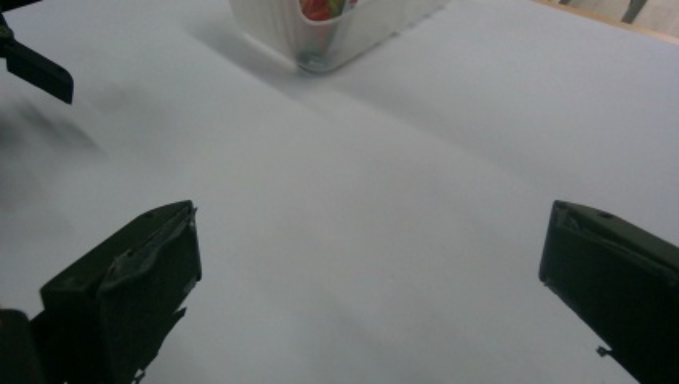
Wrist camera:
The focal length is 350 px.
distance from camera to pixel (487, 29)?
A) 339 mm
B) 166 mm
A) 339 mm
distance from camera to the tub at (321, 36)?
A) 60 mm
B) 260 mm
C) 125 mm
B) 260 mm
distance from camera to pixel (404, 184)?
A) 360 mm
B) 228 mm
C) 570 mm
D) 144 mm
B) 228 mm
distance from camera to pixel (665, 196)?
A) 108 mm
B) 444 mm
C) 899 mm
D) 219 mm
D) 219 mm
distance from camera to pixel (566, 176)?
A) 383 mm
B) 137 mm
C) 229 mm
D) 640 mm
C) 229 mm
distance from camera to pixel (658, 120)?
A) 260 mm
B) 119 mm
A) 260 mm
